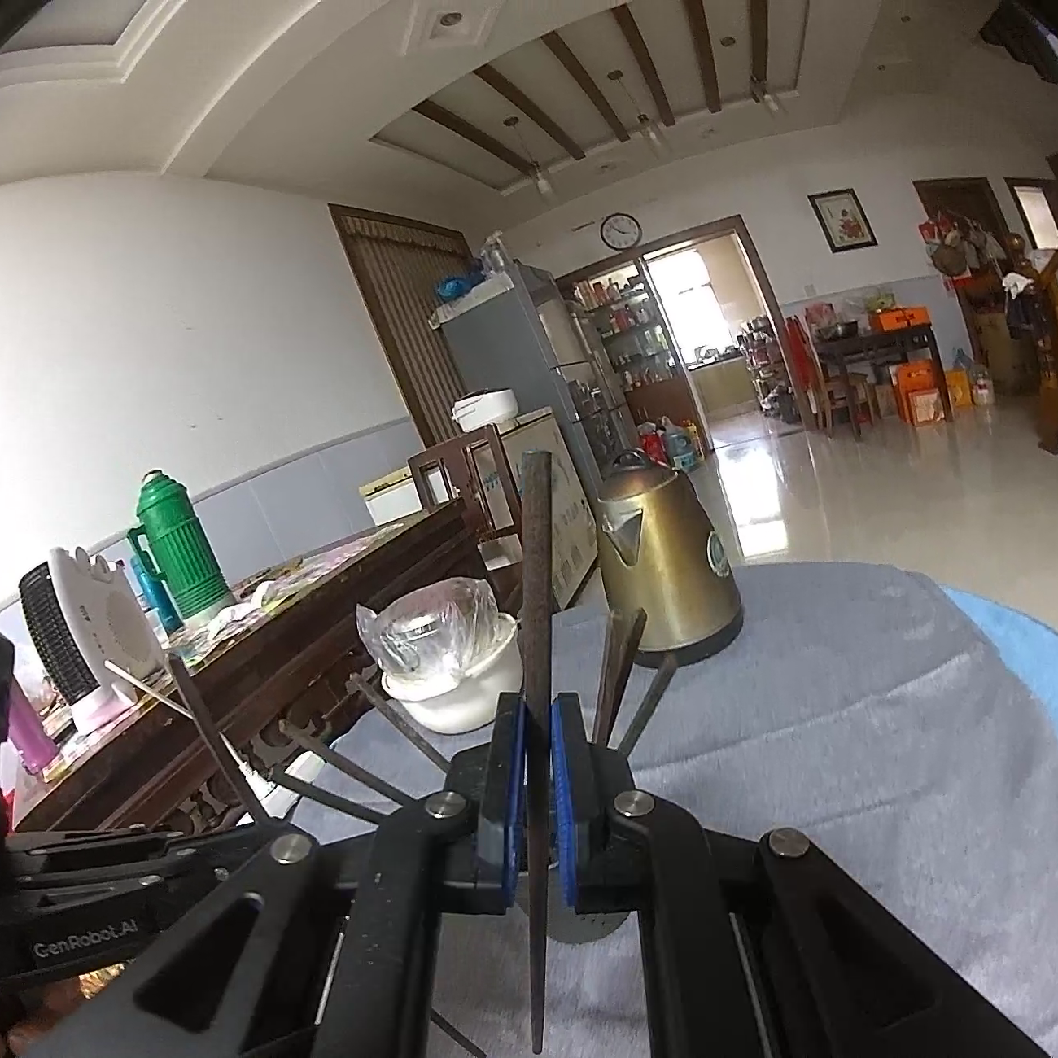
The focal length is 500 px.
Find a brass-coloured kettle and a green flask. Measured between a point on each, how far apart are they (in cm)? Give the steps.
Brass-coloured kettle: at (666, 563), depth ≈ 50.7 cm
Green flask: at (186, 563), depth ≈ 85.4 cm
Difference in the image plane ≈ 84.8 cm
Depth difference = 85.4 − 50.7 = 34.7 cm
Total distance = √(difference in the image plane² + depth difference²) = √(84.8² + 34.7²) = 91.6 cm
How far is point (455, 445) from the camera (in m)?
1.780
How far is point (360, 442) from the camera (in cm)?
242.8
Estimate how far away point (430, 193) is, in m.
2.935
